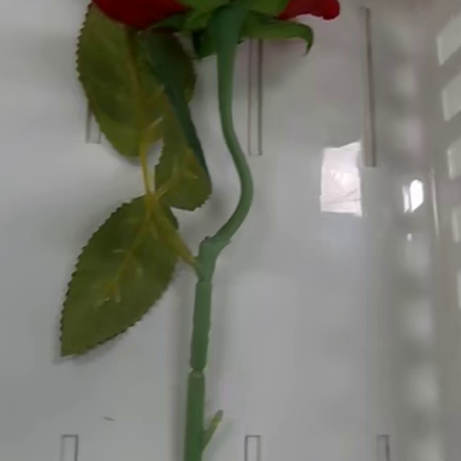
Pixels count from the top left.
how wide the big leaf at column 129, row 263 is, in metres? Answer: 0.030 metres
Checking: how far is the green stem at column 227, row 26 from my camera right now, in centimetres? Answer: 19.1 centimetres
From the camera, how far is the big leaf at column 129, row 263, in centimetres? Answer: 19.0 centimetres
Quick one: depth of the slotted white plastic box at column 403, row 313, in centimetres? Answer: 20.1 centimetres
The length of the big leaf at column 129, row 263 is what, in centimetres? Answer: 5.8 centimetres
